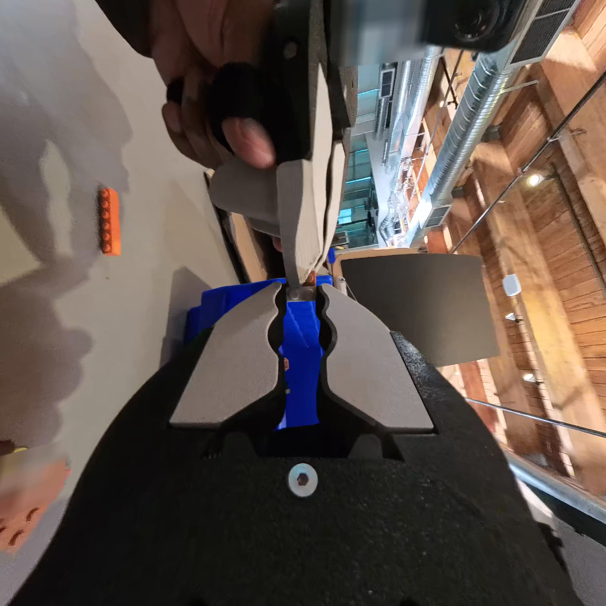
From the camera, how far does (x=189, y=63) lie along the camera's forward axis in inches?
5.33

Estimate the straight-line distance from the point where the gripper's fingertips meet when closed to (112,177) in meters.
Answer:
0.178

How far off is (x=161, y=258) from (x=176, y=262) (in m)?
0.020

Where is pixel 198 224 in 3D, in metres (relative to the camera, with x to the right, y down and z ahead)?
(-0.127, -0.095, 0.310)

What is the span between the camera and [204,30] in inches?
4.49

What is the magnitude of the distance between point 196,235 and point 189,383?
0.877ft

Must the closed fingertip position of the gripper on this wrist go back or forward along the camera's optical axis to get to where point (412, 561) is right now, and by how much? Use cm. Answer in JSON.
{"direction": "back", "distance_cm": 10.4}

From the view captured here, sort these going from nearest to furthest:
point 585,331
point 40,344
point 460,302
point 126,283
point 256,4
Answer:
point 256,4 < point 40,344 < point 126,283 < point 460,302 < point 585,331

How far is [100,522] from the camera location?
0.153 ft

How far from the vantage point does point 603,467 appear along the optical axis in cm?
253.8

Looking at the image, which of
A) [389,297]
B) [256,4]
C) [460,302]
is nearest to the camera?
[256,4]

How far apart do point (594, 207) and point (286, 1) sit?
123.79 inches

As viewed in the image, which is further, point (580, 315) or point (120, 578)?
point (580, 315)

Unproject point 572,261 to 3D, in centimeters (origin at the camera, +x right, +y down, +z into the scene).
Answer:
(291.4, -44.9, 275.3)

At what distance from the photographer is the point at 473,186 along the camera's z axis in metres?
4.409

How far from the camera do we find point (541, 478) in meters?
2.578

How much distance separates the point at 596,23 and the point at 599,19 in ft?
0.102

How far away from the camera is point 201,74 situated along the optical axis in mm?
134

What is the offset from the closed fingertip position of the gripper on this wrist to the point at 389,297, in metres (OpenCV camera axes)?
(0.214, -0.006, 0.484)

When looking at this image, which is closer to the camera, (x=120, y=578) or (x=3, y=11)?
(x=120, y=578)

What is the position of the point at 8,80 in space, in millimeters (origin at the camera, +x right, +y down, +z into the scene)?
(-159, -120, 137)

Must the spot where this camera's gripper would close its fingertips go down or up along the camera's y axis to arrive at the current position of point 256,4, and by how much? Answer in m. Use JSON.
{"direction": "up", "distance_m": 0.113}

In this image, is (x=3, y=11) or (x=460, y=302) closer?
(x=3, y=11)

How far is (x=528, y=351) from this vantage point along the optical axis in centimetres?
362.0

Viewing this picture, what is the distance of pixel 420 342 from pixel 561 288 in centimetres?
356.2

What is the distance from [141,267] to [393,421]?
0.223 m

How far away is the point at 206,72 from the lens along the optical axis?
0.134 m
